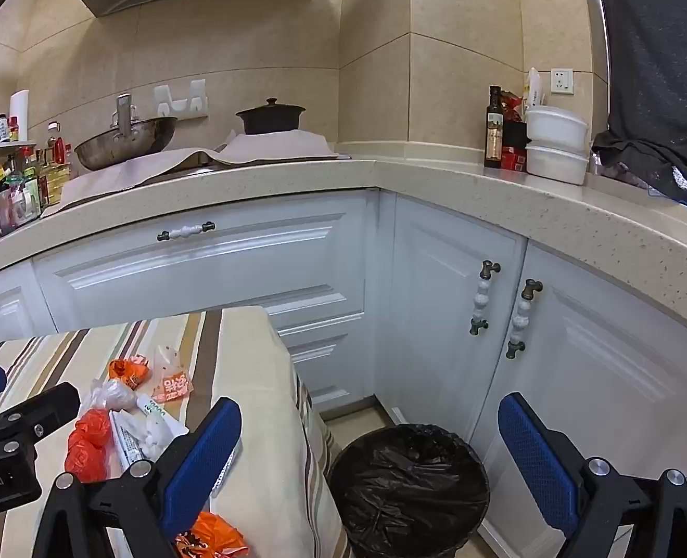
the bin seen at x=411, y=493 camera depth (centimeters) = 47.8
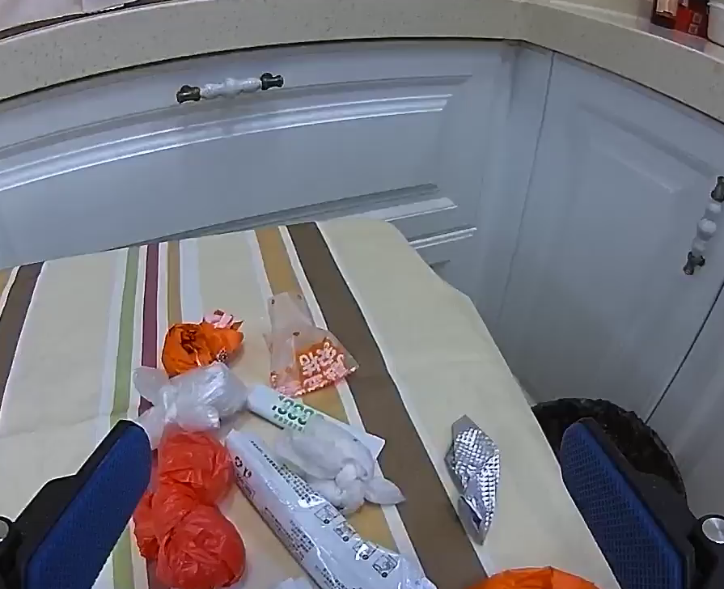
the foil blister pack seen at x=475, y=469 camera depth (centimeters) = 26.1
